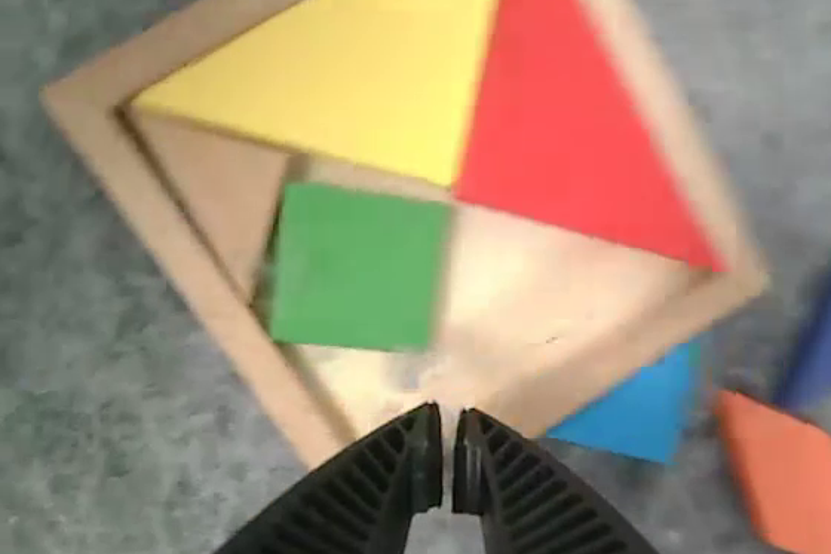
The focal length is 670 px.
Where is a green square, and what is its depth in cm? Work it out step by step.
Pixel: (356, 266)
Endpoints: (269, 257), (440, 283)
Size in pixels = √((440 − 269)² + (283 − 257)²) = 173 px
Real size ≈ 3.8 cm
Depth = focal length × real size / size in pixels = 670 × 3.8 / 173 = 14.7 cm
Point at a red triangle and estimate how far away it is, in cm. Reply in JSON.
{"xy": [572, 126], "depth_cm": 15.7}
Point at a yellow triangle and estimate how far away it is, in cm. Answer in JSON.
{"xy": [356, 67], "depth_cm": 14.6}
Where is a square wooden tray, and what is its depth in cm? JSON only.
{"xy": [107, 132], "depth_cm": 14.0}
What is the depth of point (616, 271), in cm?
17.0
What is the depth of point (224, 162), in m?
0.144
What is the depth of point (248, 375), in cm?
15.2
